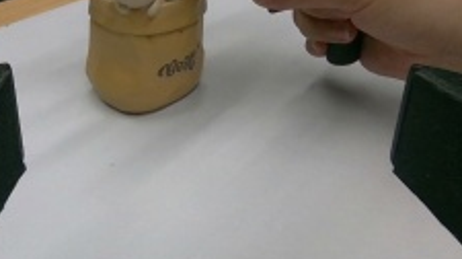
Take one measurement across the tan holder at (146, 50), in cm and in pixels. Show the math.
True size ≈ 7.7 cm
Edges: (89, 49), (202, 49)
Apparent size = 202 - 89 = 113 px
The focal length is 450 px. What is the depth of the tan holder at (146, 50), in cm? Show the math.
Depth = focal length × true size / apparent size = 450 × 7.7 / 113 = 30.7 cm
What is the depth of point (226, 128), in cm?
29.8
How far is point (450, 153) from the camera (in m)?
0.083
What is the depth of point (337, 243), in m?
0.224
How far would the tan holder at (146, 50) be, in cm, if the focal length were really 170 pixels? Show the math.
Depth = focal length × true size / apparent size = 170 × 7.7 / 113 = 11.6 cm
